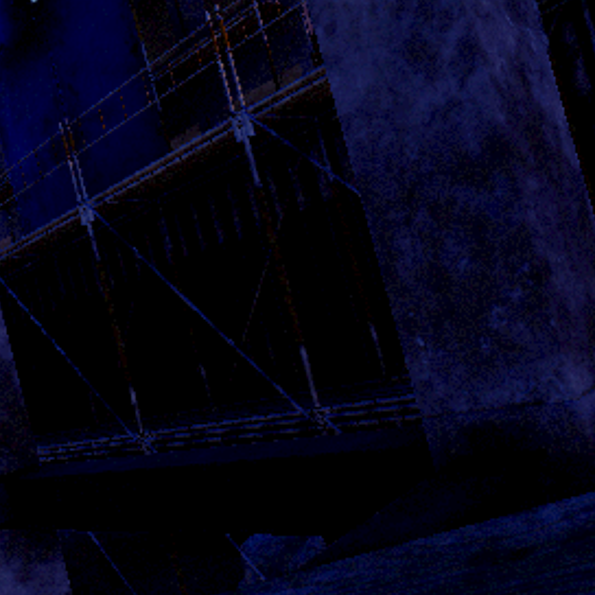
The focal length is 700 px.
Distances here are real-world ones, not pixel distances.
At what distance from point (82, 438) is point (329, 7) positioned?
13.0 m

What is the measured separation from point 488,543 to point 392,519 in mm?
465

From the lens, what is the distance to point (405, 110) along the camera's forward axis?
94.8 inches

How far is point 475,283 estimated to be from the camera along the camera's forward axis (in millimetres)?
2339

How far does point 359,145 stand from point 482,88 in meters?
0.53

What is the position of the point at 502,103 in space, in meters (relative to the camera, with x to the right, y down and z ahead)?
(0.68, -0.64, 2.24)

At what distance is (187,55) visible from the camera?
17011mm

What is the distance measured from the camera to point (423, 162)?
2397 millimetres

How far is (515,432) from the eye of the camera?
2336 millimetres

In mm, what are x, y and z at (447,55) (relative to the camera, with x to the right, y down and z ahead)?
(502, -805, 2265)

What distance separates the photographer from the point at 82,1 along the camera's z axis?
62.5 ft

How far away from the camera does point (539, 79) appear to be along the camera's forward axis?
2.51m

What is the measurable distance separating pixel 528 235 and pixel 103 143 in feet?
61.4

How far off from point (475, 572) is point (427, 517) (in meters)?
0.49

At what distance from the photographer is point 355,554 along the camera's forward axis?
6.03 ft

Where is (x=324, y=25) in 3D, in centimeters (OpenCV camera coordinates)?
(11, -102, 258)

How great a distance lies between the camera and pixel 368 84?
2.49 m
